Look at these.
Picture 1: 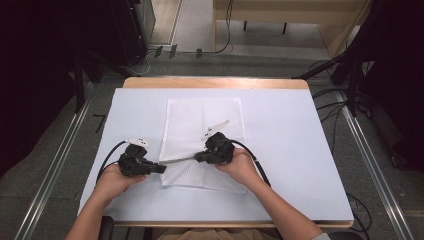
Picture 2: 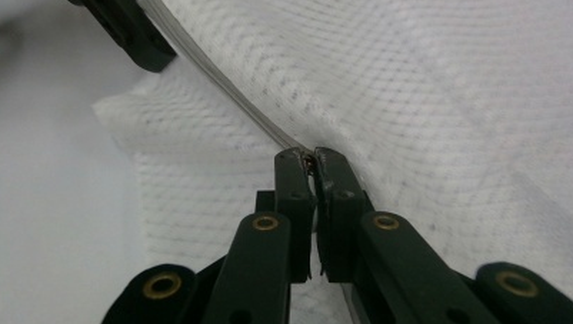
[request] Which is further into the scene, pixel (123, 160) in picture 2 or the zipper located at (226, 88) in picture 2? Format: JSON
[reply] {"estimate": "pixel (123, 160) in picture 2"}
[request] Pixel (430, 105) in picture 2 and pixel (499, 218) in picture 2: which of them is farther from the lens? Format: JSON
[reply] {"estimate": "pixel (430, 105) in picture 2"}
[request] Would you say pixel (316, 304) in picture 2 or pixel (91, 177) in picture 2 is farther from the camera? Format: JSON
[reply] {"estimate": "pixel (91, 177) in picture 2"}
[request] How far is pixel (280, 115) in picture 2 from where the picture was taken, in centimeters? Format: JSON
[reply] {"estimate_cm": 12.0}
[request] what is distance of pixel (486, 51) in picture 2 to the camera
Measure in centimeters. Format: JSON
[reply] {"estimate_cm": 14.6}
